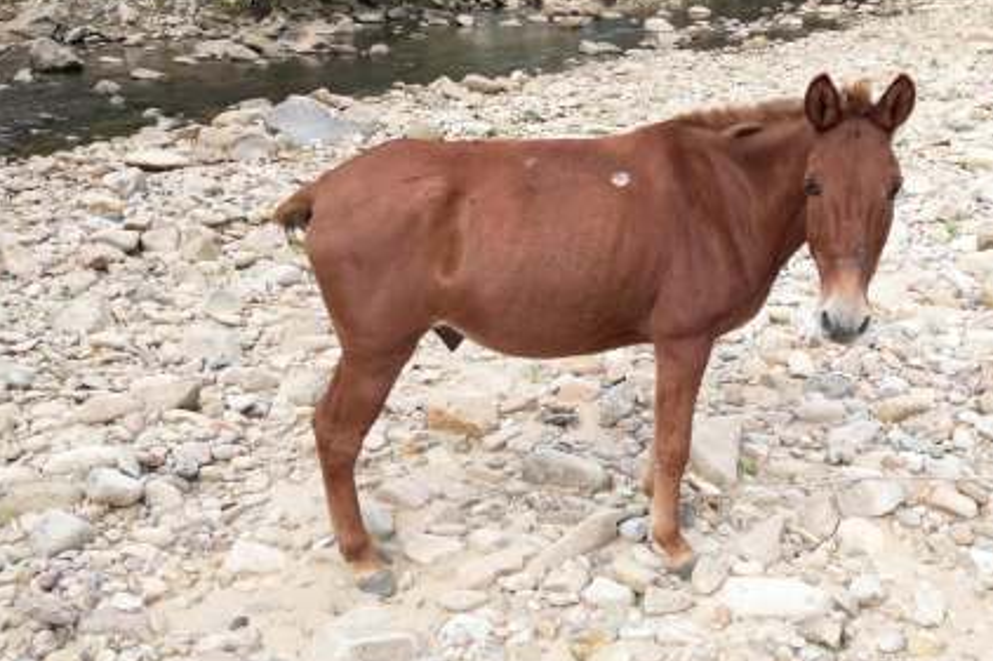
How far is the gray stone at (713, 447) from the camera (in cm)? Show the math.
Opposite edges: (722, 415), (722, 489)
Physical size: about 30.4 cm
Apparent size = 489 - 415 = 74 px
Focal length: about 1160 px
Distance from the camera = focal length * physical size / apparent size = 1160 * 30.4 / 74 = 476.5 cm
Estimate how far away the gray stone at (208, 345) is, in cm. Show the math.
Opposite edges: (183, 346), (242, 346)
Physical size: about 31.6 cm
Apparent size = 242 - 183 = 59 px
Distance from the camera = focal length * physical size / apparent size = 1160 * 31.6 / 59 = 621.3 cm
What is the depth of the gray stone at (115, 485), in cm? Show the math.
Opposite edges: (84, 487), (144, 488)
Physical size: about 23.8 cm
Apparent size = sqrt((144 - 84)^2 + (488 - 487)^2) = 60 px
Distance from the camera = focal length * physical size / apparent size = 1160 * 23.8 / 60 = 460.1 cm
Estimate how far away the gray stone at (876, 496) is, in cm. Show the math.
Opposite edges: (837, 501), (906, 492)
Physical size: about 26.7 cm
Apparent size = sqrt((906 - 837)^2 + (501 - 492)^2) = 70 px
Distance from the camera = focal length * physical size / apparent size = 1160 * 26.7 / 70 = 442.5 cm
